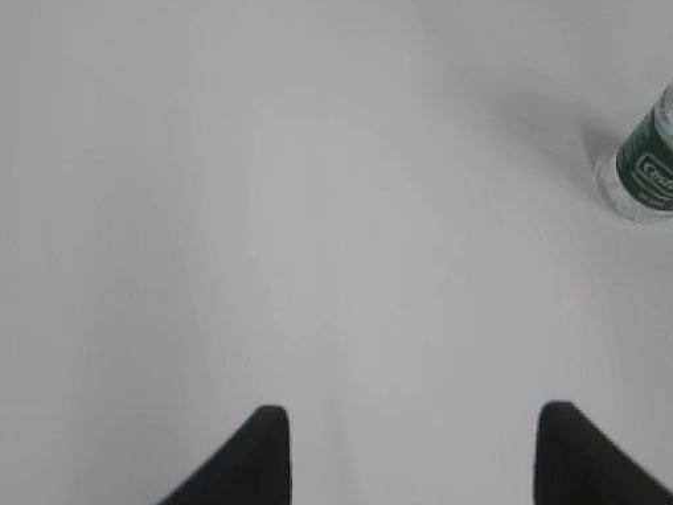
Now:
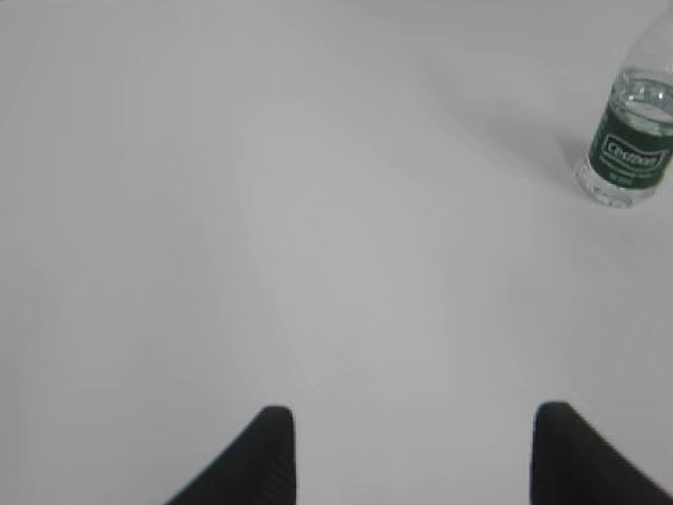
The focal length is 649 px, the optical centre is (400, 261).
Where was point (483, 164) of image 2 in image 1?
[491, 157]
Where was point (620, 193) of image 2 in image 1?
[646, 211]
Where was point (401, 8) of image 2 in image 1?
out of view
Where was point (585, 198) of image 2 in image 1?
[602, 207]
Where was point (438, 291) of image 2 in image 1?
[431, 332]
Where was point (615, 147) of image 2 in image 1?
[652, 169]
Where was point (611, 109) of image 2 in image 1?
[656, 128]
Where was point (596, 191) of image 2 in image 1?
[620, 203]
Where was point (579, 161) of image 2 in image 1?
[603, 158]
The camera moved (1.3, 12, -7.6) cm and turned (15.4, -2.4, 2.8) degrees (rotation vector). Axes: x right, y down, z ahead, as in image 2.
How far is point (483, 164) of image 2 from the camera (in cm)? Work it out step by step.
Same point in image 1: (491, 157)
Lens distortion: small
With the camera's turn undone = (491, 157) rotated by (-15.4, 2.4, -2.8) degrees = (517, 327)
Shift in y = 327 - 164 = 163 px
Pixels from centre = 327 - 261 = 66 px
Depth = (focal length × move down - pixels from centre × move ahead) / shift = (649 × 12 - 66 × (-7.6)) / 163 = (7788 - (-501.6)) / 163 = 8289.6 / 163 = 50.9 cm
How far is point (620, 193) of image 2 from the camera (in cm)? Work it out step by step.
Same point in image 1: (646, 211)
Lens distortion: small
With the camera's turn undone = (646, 211) rotated by (-15.4, 2.4, -2.8) degrees = (683, 375)
Shift in y = 375 - 193 = 182 px
Pixels from centre = 375 - 261 = 114 px
Depth = (focal length × move down - pixels from centre × move ahead) / shift = (649 × 12 - 114 × (-7.6)) / 182 = (7788 - (-866.4)) / 182 = 8654.4 / 182 = 47.6 cm
